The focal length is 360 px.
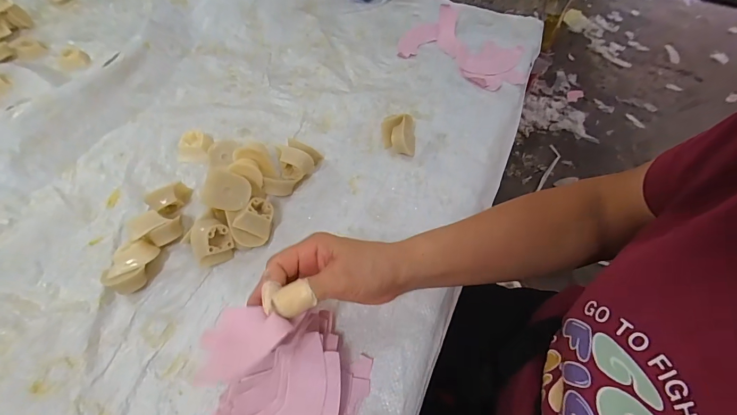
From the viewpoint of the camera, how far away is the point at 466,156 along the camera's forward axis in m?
0.497

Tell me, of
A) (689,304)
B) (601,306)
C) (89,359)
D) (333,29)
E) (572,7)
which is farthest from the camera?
(572,7)

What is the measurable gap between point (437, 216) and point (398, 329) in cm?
14.6

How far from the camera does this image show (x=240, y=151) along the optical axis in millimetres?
423

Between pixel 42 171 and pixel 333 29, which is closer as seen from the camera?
pixel 42 171

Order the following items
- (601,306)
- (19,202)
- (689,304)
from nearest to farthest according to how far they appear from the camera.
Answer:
(689,304)
(601,306)
(19,202)

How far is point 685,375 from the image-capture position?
0.184m

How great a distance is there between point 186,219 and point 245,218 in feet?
0.289

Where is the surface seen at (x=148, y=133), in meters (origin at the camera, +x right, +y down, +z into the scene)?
(-0.302, -0.101, 0.496)

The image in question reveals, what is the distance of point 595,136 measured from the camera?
1.453 metres

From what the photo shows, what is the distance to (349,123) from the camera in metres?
0.527

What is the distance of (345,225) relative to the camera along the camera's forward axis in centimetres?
44.0

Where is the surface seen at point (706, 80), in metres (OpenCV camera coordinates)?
(1.505, -0.564, 1.610)

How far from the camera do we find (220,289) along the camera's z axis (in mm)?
392

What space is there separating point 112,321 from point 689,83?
2.167 meters

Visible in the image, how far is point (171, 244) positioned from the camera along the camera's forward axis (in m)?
0.408

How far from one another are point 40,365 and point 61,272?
9.9cm

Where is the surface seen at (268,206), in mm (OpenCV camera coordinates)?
(-117, -2, 424)

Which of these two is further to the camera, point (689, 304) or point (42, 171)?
point (42, 171)

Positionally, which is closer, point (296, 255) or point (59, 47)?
point (296, 255)

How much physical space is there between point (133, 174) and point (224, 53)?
258 mm

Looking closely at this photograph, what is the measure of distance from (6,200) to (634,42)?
2449 mm

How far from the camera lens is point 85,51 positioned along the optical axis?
60.2cm
